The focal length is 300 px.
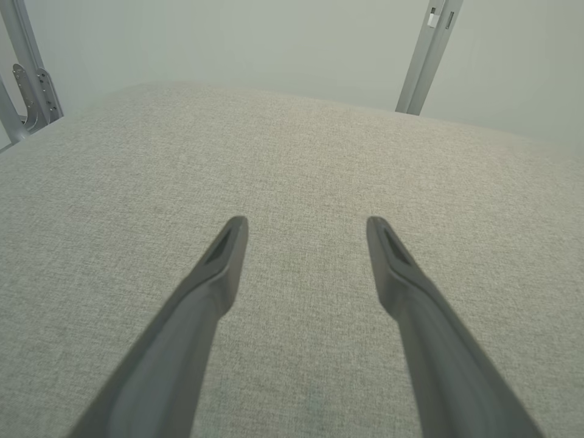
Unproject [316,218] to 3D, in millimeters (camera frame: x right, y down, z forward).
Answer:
(20, -1, 240)

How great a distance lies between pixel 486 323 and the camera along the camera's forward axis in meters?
0.190

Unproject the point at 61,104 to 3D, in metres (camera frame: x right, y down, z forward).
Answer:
(-0.704, -0.350, 0.876)

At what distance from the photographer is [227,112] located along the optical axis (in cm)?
37.3

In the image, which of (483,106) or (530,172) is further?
(483,106)

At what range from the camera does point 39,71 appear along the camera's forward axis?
2.588 ft

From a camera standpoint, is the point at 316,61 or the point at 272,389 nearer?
the point at 272,389

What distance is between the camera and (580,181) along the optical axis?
1.086 ft

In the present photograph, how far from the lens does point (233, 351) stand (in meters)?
0.169

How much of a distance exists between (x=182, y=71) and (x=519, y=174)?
78.8 cm

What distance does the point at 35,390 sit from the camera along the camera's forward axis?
0.485ft

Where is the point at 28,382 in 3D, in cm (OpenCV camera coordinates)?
(-13.5, 8.5, 14.9)

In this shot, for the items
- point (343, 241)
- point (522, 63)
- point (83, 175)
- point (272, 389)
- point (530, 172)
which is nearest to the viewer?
point (272, 389)

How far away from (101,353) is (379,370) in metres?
0.155

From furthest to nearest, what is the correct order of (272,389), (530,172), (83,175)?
(530,172) > (83,175) > (272,389)

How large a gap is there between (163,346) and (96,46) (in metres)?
0.970

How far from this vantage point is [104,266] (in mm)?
195

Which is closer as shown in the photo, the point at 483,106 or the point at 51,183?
the point at 51,183

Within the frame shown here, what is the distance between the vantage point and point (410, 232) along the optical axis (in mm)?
237

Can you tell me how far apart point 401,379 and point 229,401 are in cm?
9.6

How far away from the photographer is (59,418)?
5.59 inches

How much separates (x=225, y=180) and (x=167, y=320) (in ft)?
0.679

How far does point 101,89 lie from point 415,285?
102.5cm
